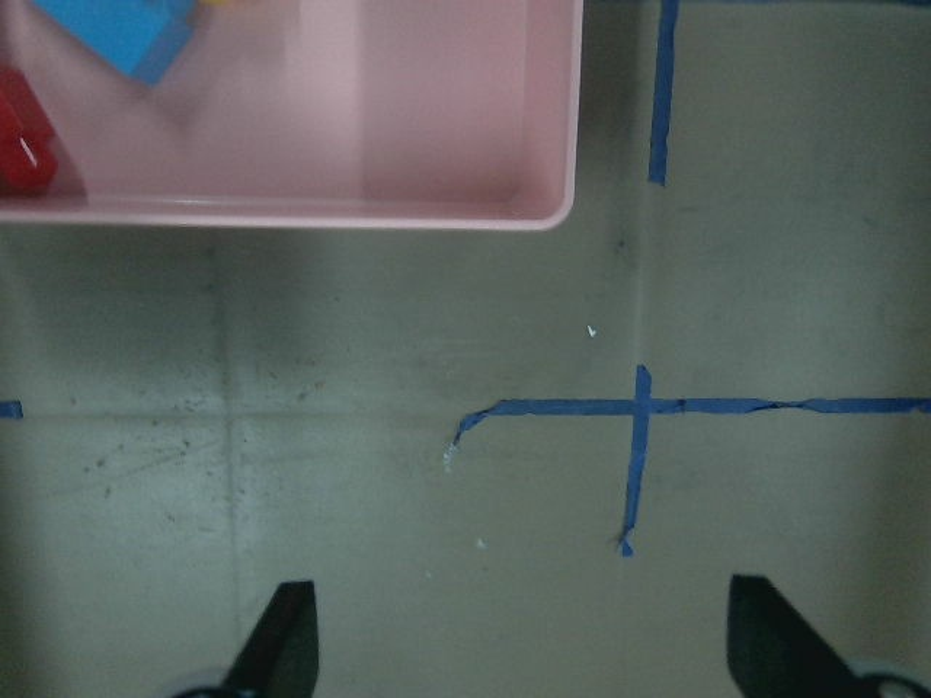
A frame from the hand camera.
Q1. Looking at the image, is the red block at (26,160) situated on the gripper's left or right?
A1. Left.

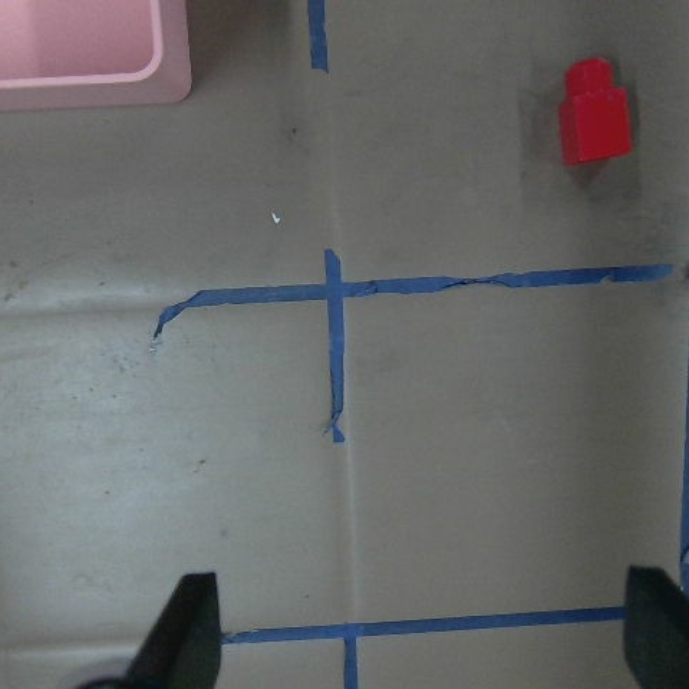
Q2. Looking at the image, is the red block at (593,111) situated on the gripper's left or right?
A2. Right.

